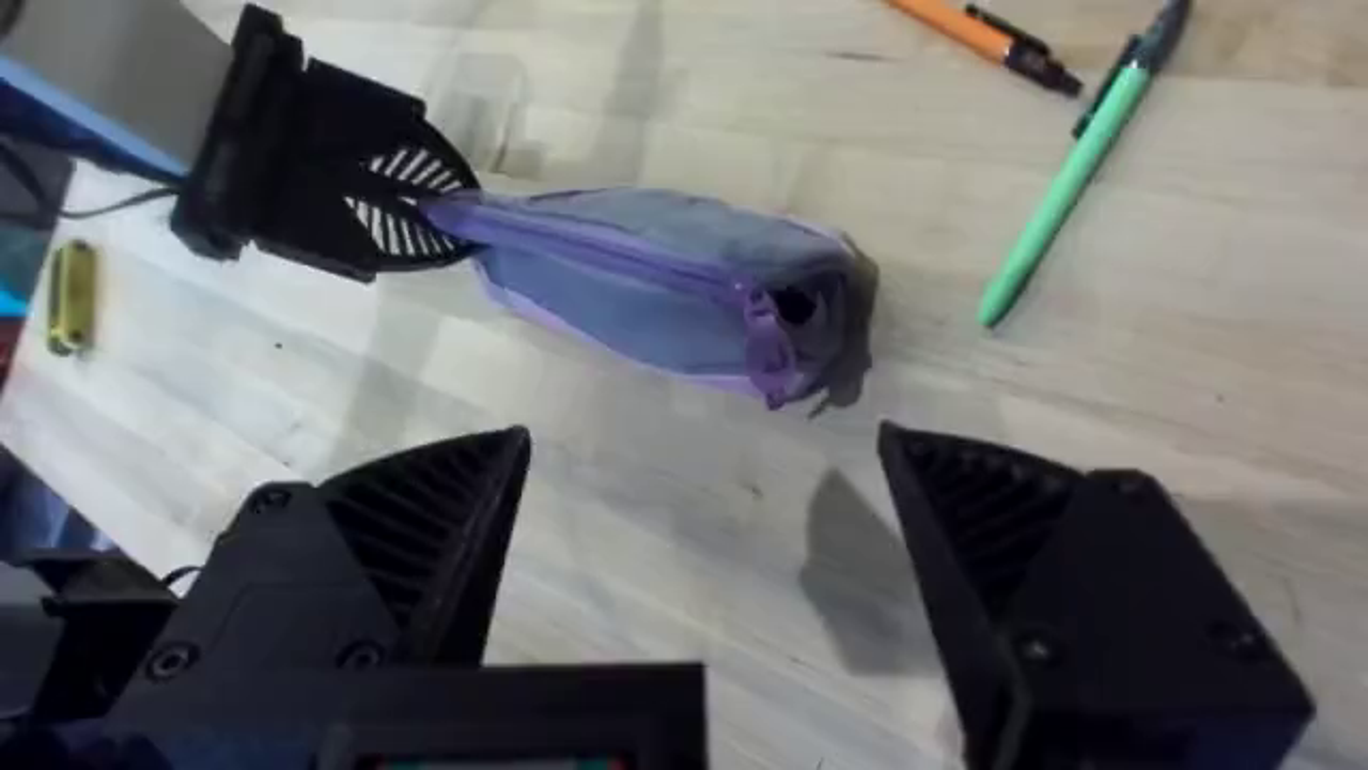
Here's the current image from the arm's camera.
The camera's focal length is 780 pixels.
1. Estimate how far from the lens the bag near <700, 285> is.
About 28.8 cm.
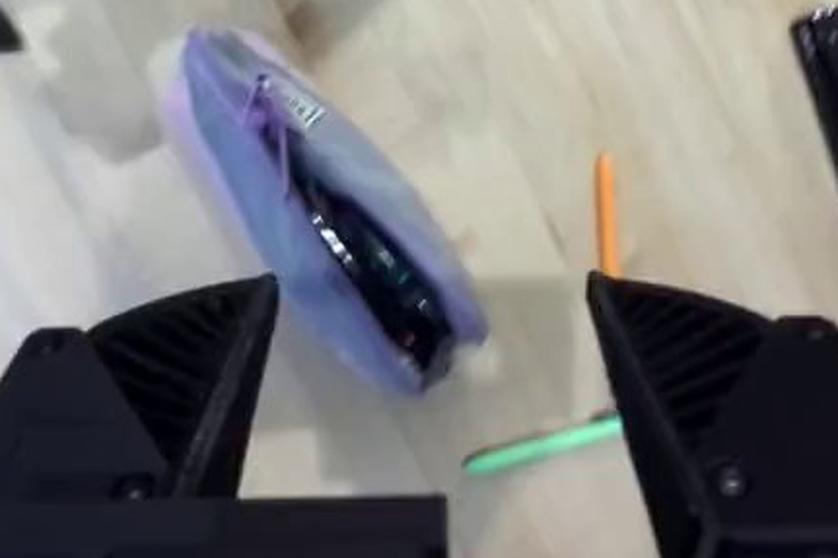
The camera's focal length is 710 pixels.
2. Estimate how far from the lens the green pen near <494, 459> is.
About 42.0 cm.
